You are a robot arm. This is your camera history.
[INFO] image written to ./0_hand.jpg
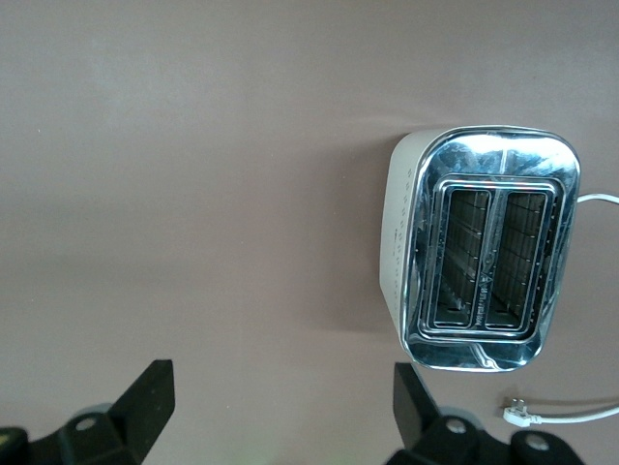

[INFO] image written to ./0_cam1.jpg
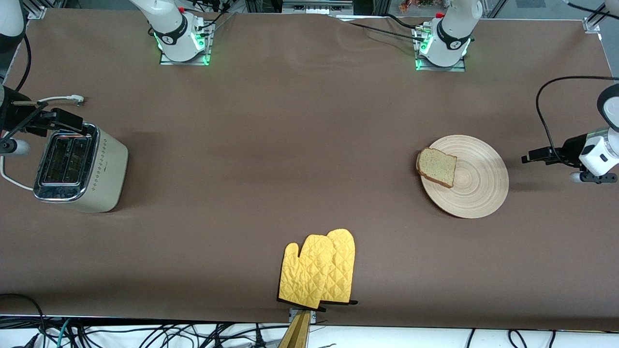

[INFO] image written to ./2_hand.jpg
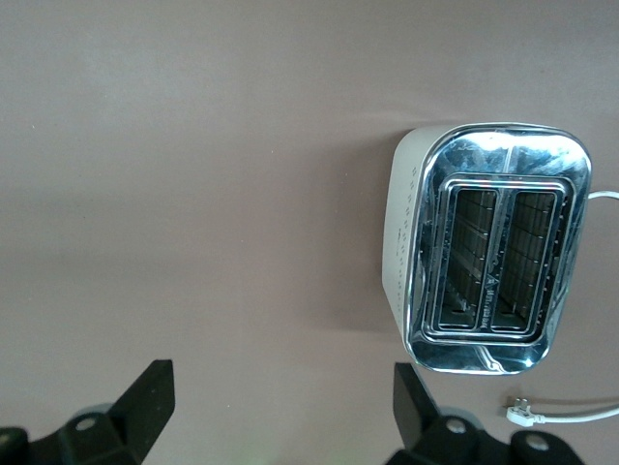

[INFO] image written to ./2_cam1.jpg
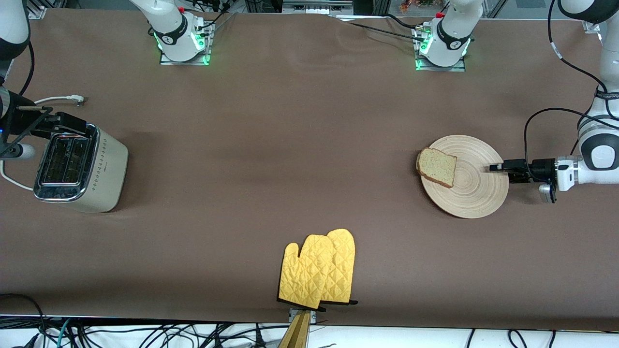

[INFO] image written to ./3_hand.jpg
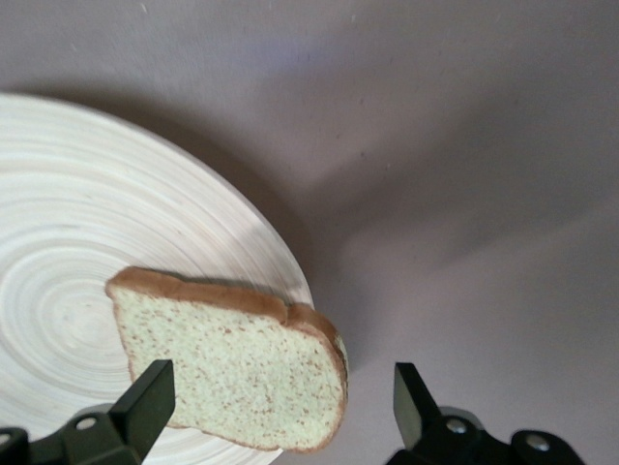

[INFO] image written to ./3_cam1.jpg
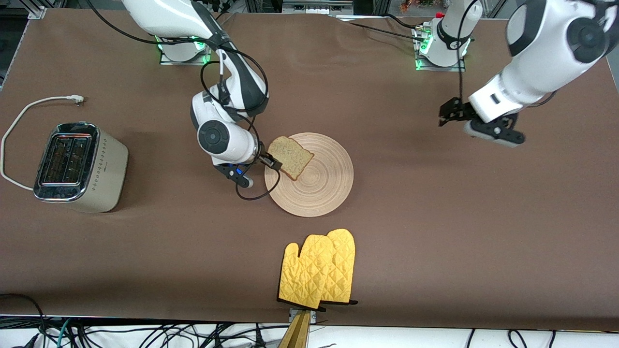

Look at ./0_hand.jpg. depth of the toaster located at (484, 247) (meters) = 0.361
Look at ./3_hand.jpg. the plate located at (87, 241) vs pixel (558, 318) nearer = plate located at (87, 241)
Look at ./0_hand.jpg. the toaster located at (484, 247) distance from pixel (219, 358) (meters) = 0.433
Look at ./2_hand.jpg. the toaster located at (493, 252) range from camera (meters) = 0.350
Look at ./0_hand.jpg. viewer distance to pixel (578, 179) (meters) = 0.338
